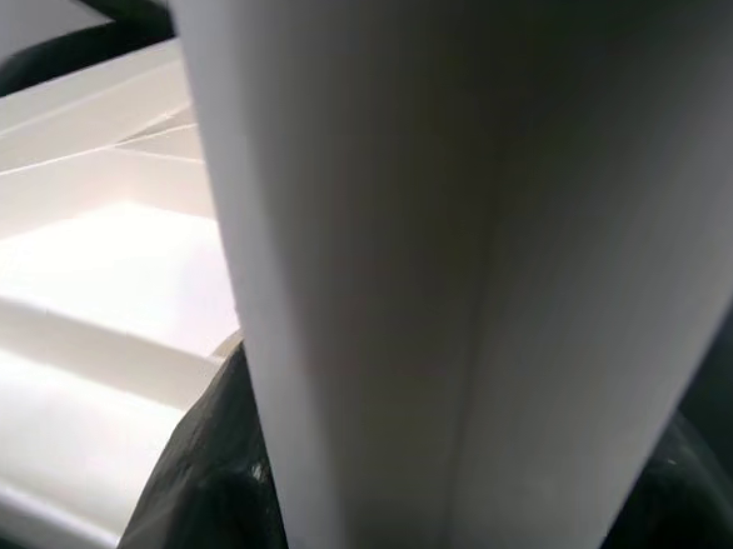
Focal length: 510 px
What's the z-distance of point (339, 51) from the camera? A rough figure will do. Say it as you would aloud. -> four centimetres
What's the straight distance from point (687, 65) over to point (632, 304)? A rough figure will do. Say it as you would aloud. -> two centimetres
Of point (608, 13) and point (176, 432), which has the smaller depth? -> point (608, 13)
Depth reading at point (687, 65)? A rough figure will do. Say it as you would aloud. -> four centimetres
Is the gap between the camera and point (289, 190) smaller than 10 centimetres? (yes/no) -> yes
